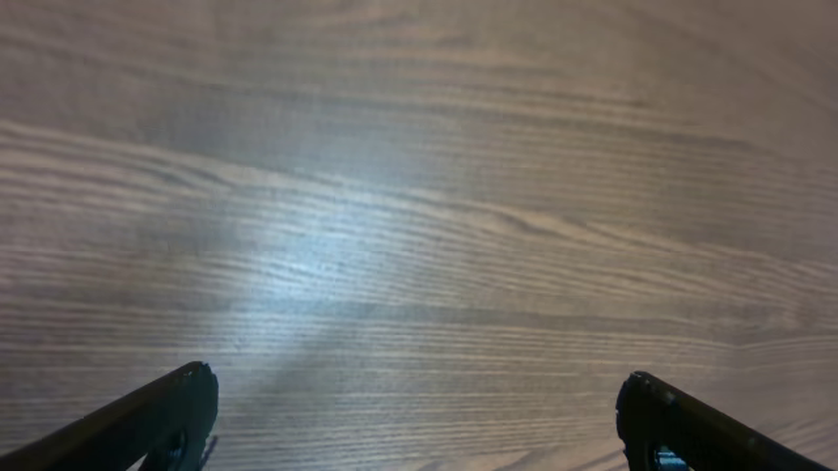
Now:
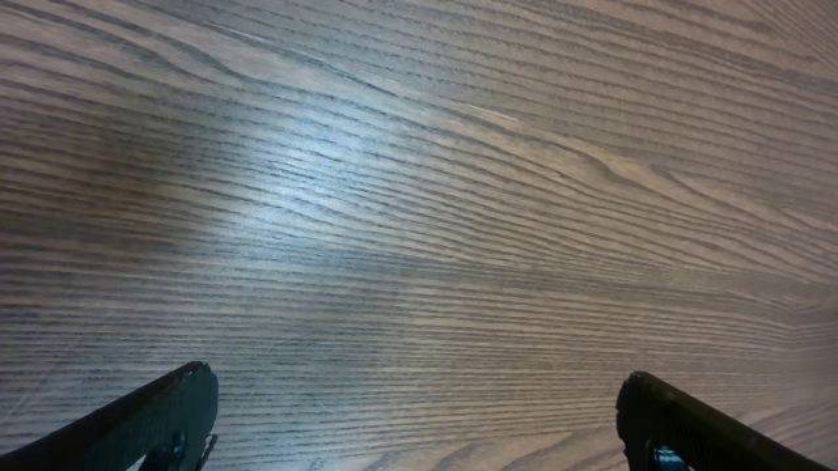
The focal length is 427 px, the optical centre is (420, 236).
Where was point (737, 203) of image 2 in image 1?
[652, 241]
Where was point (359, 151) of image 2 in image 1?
[318, 227]
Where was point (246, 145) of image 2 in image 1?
[235, 230]
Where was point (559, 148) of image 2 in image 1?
[479, 211]
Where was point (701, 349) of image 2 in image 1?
[645, 371]
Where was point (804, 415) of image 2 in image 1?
[775, 433]
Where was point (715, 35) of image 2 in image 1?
[600, 115]
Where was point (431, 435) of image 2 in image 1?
[396, 453]
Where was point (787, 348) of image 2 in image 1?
[737, 367]
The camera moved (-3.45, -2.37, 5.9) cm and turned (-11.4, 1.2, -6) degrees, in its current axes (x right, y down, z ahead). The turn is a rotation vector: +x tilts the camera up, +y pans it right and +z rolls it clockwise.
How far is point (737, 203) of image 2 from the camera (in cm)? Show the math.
In image 1: (652, 241)
Lens distortion: small
Without the rotation = (652, 241) rotated by (11.4, -1.2, 6) degrees = (646, 180)
Disparity in x = 646 − 737 = -91 px
Pixels from centre = 646 − 420 = 226 px
Depth = (focal length × move right − pixels from centre × move ahead) ÷ disparity = (427 × (-3.45) − 226 × 5.9) ÷ (-91) = (-1473.15 − 1333.4) ÷ (-91) = -2806.55 ÷ (-91) = 30.8 cm
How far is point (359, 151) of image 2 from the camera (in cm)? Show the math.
In image 1: (318, 227)
Lens distortion: small
Without the rotation = (318, 227) rotated by (11.4, -1.2, 6) degrees = (312, 129)
Disparity in x = 312 − 359 = -47 px
Pixels from centre = 312 − 420 = -108 px
Depth = (focal length × move right − pixels from centre × move ahead) ÷ disparity = (427 × (-3.45) − (-108) × 5.9) ÷ (-47) = (-1473.15 − (-637.2)) ÷ (-47) = -835.95 ÷ (-47) = 17.8 cm
